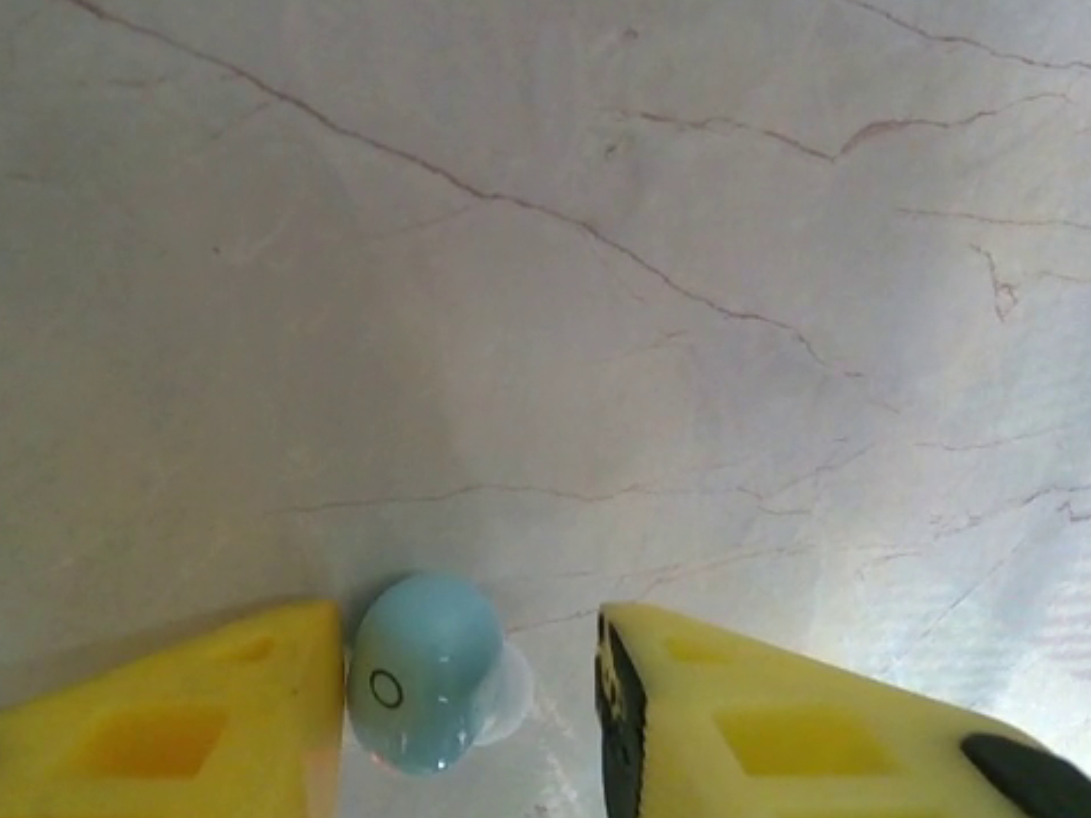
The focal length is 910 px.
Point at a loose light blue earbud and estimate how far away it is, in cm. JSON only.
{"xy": [421, 674], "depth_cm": 8.8}
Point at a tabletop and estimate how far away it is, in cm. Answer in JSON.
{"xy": [467, 99], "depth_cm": 7.7}
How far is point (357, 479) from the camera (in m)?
0.09
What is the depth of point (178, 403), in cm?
7.5
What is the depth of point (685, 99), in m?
0.09
